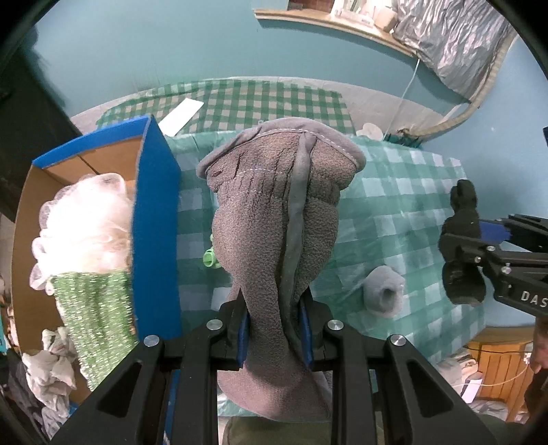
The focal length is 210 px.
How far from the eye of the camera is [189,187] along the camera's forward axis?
9.94 inches

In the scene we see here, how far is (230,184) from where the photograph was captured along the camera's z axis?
0.315ft

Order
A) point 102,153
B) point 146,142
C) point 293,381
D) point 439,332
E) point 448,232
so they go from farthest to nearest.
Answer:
point 439,332, point 102,153, point 146,142, point 448,232, point 293,381

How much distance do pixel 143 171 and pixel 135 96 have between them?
886mm

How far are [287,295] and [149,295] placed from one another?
4.54 inches

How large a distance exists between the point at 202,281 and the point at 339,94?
917 millimetres

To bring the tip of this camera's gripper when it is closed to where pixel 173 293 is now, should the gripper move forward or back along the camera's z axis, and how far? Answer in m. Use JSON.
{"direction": "forward", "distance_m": 0.070}

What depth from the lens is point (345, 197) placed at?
0.27 m

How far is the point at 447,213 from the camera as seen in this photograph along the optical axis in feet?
0.94

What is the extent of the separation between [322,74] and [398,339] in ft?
3.07

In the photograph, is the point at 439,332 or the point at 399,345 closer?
the point at 399,345

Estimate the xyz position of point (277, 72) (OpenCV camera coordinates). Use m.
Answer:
(0.022, -0.641, 0.670)

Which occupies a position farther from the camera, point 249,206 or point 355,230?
point 355,230

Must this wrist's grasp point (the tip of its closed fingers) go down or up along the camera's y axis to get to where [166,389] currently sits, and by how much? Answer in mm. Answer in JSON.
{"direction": "down", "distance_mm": 22}

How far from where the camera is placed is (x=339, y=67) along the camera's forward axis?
24.77 inches

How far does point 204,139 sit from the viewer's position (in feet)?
0.89

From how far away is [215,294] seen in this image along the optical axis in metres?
0.22

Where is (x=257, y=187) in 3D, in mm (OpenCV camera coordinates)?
(-6, -19, 90)

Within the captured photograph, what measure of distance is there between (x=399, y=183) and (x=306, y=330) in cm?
30.9

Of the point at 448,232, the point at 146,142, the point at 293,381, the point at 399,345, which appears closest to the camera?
the point at 399,345

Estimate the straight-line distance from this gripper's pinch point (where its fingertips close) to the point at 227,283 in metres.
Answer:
0.11

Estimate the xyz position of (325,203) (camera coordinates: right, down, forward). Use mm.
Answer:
(25, -13, 95)

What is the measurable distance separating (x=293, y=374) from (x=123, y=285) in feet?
0.38

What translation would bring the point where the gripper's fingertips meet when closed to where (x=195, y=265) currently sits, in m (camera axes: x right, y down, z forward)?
(-0.088, 0.005, 0.098)

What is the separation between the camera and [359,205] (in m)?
0.27

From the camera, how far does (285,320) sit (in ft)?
0.30

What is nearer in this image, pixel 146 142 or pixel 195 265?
pixel 146 142
